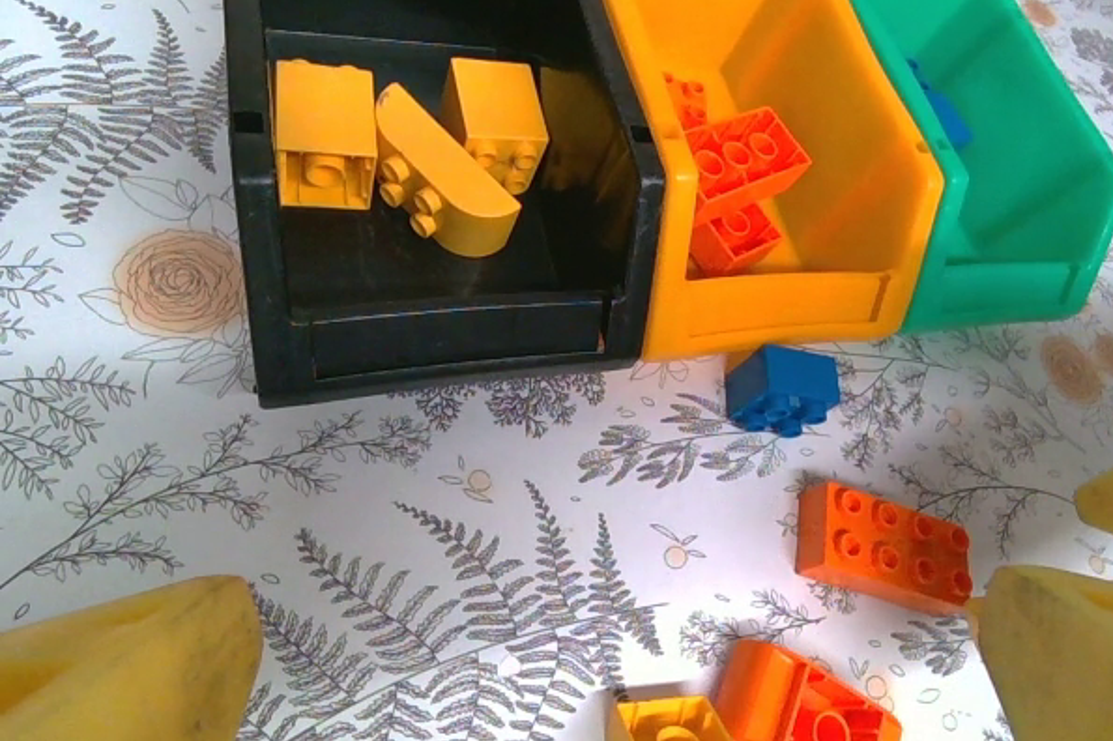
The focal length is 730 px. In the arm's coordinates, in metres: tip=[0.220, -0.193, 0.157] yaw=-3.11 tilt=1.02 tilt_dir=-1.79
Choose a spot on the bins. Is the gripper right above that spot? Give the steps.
Bins: pixel (786, 309)
Going straight down, the gripper lands at: (432, 686)
Gap right in the image ~ 0.110 m
Gap up in the image ~ 0.127 m
Image right, in the arm's axes = (cos(yaw), sin(yaw)) = (cos(-3.11), sin(-3.11)) = (-1.000, -0.032)
Image up, in the arm's axes = (-sin(yaw), cos(yaw)) = (0.032, -1.000)
Move = gap right * image right + gap up * image up = 0.110 * (-1.000, -0.032) + 0.127 * (0.032, -1.000) = (-0.106, -0.131) m
Target = tip + move = (0.220, -0.193) + (-0.106, -0.131) = (0.114, -0.324) m
Distance to move = sqrt((-0.106)**2 + (-0.131)**2) = 0.169 m
Lined up (within 0.02 m)? 0.169 >= 0.02, so no
